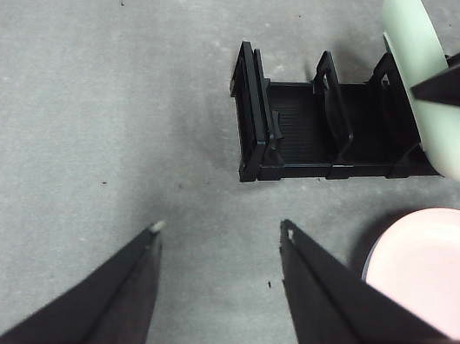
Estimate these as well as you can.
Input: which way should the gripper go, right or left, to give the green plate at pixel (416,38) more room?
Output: Left.
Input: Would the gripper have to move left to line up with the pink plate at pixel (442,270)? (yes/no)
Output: No.
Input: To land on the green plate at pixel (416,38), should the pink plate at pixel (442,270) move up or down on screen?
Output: Up.
